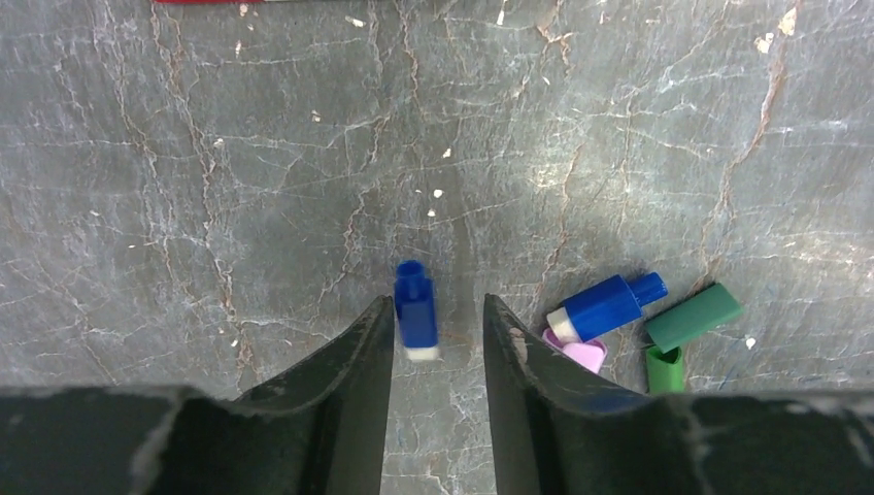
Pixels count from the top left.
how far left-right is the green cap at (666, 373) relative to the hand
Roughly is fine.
8 centimeters right
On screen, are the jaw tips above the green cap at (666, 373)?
yes
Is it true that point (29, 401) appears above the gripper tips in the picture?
no
